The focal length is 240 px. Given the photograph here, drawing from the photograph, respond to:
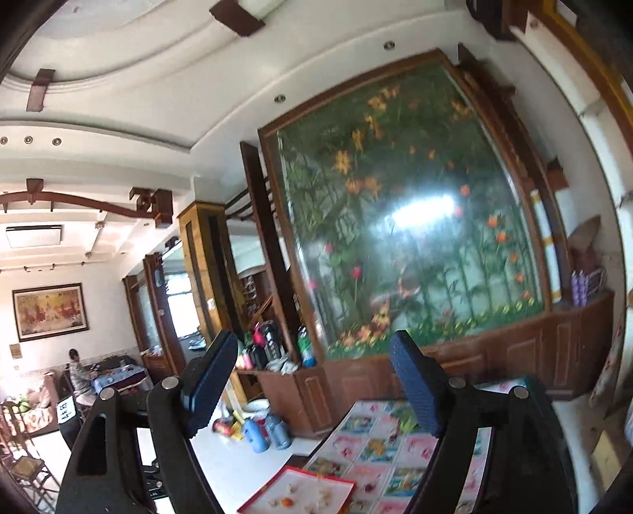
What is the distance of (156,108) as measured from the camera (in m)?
1.331

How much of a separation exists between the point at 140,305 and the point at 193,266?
2718mm

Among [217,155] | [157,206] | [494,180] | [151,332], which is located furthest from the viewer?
[151,332]

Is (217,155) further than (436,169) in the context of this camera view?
Yes

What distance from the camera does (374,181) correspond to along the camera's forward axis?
162.4 cm

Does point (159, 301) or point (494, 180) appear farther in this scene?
point (159, 301)

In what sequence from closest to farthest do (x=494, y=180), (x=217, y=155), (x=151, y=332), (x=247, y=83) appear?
(x=494, y=180) → (x=247, y=83) → (x=217, y=155) → (x=151, y=332)

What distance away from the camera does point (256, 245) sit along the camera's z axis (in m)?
5.743

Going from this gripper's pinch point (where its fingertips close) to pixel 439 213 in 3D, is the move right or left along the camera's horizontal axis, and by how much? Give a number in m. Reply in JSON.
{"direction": "right", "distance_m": 0.832}

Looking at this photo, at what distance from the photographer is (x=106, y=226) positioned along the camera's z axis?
253.0 centimetres

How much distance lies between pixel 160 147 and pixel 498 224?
9.177ft

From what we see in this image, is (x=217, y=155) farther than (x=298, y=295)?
Yes

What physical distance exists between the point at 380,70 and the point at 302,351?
243.3 centimetres

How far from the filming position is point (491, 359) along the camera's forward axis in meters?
1.204

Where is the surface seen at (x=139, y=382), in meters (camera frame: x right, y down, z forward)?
(-2.576, 1.717, 2.628)

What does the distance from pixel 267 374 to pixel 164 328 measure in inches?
92.02

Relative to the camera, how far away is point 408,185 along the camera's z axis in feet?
4.966

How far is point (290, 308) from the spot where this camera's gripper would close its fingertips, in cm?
194.1

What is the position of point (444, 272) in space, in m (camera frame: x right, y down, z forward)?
(0.865, 0.036, 1.450)

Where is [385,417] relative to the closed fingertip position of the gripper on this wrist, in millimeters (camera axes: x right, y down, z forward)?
(287, 564, 679)

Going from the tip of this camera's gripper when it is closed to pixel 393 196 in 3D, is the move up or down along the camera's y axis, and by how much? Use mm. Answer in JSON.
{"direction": "up", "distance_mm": 525}

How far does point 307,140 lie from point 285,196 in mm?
521

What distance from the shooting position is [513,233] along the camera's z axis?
3.914 ft

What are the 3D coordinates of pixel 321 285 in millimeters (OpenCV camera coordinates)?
(57, 142, 1875)

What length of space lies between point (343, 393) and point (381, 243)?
3.895 feet

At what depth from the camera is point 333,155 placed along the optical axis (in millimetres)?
1753

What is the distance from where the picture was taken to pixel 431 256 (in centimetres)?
148.6
